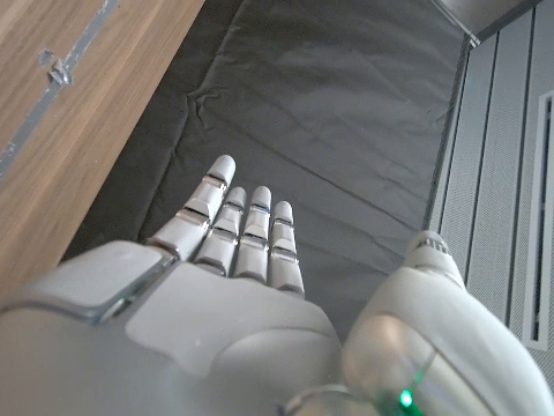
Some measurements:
**Depth check: which is nearer the camera, the spot at pixel 350,97 or the spot at pixel 117,108?**
The spot at pixel 117,108

**How much farther away does the spot at pixel 171,133 sit than the spot at pixel 139,15? A rough figure will do.**
20 cm

**In this picture, how far from the camera is the spot at pixel 345,141? A rough figure will do.**
75 cm

**depth of the spot at pixel 336,306
A rough figure will do.**
68 cm

